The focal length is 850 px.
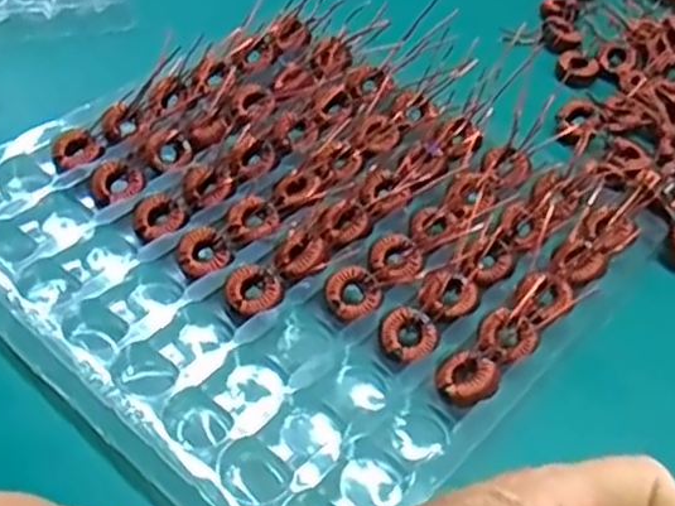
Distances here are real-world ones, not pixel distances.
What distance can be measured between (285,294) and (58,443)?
12.2 centimetres

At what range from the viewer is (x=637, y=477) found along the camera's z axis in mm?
264

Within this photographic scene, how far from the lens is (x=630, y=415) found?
410 mm

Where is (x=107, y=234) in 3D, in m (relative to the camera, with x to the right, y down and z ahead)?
(-0.116, -0.010, 0.426)

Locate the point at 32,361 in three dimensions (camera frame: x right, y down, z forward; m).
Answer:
(-0.135, 0.048, 0.371)

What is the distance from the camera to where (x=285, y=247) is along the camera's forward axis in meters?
0.43

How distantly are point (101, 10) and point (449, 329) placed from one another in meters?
0.33

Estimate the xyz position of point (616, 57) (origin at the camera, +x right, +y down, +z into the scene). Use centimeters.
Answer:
(19.1, -13.4, 58.6)

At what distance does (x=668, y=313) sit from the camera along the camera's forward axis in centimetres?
44.8

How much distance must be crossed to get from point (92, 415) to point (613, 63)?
1.373 feet

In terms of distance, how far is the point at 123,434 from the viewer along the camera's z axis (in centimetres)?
35.0

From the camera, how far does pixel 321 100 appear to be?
1.656ft

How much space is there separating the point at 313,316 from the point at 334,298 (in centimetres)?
1.3

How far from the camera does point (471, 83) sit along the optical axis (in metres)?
0.50

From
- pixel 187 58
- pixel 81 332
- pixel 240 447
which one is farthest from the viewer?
pixel 187 58

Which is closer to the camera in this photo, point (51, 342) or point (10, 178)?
point (51, 342)

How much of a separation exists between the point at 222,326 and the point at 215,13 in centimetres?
28.1

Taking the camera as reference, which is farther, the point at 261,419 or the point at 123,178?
the point at 123,178

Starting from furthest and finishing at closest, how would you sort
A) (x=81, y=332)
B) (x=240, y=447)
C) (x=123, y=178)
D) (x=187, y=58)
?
1. (x=187, y=58)
2. (x=123, y=178)
3. (x=81, y=332)
4. (x=240, y=447)

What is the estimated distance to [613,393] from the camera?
416mm

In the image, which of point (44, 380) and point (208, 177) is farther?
point (208, 177)

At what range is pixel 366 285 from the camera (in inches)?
16.54

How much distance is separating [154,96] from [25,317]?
164 millimetres
